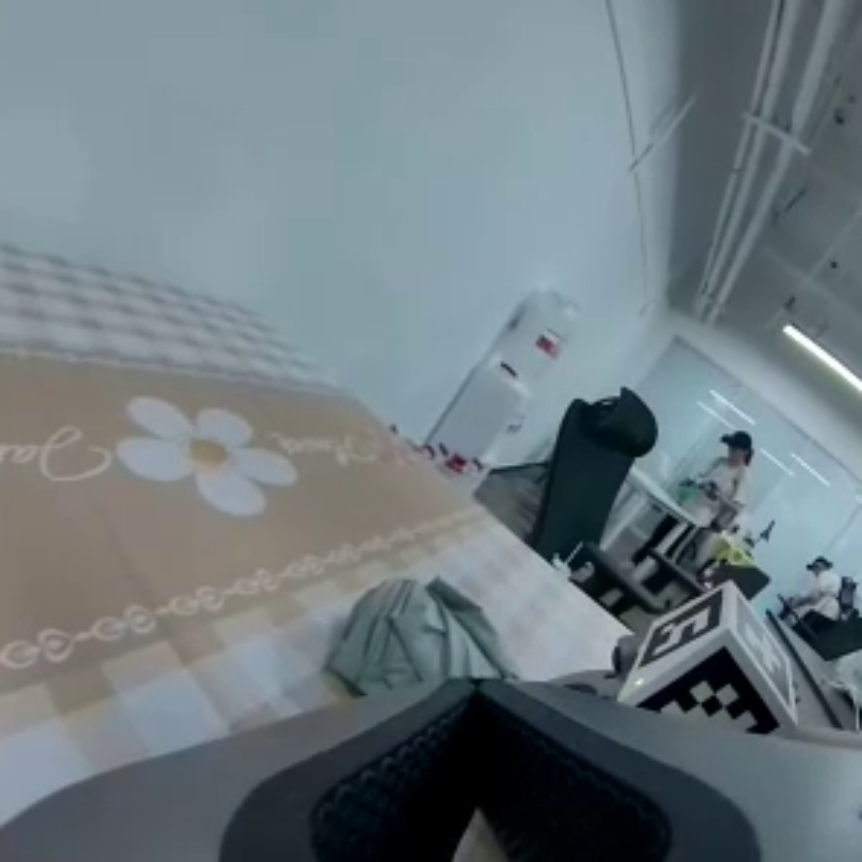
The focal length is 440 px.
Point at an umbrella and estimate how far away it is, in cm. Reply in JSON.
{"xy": [409, 633], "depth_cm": 26.0}
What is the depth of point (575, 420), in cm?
120.1
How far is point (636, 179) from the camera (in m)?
1.998
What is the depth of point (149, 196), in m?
0.591
